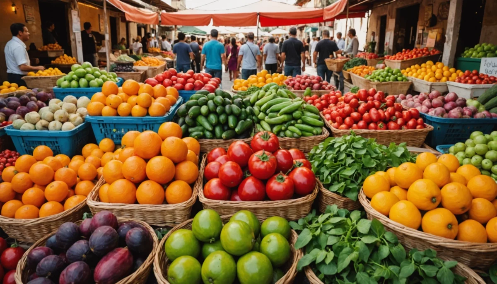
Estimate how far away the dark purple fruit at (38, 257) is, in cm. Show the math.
Edges: (28, 266), (49, 247)
Actual span ~ 16.4 cm
Span in pixels = sqrt((49 - 28)**2 + (266 - 247)**2) = 28 px
Focal length ~ 320 px
Depth = focal length * actual span / span in pixels = 320 * 16.4 / 28 = 187.4 cm
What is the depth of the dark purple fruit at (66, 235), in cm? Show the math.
Edges: (66, 222), (66, 249)
Actual span ~ 16.3 cm
Span in pixels = 249 - 222 = 27 px
Depth = focal length * actual span / span in pixels = 320 * 16.3 / 27 = 193.2 cm
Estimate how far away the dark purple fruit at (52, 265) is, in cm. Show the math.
Edges: (36, 267), (65, 267)
Actual span ~ 15.6 cm
Span in pixels = 65 - 36 = 29 px
Depth = focal length * actual span / span in pixels = 320 * 15.6 / 29 = 172.1 cm
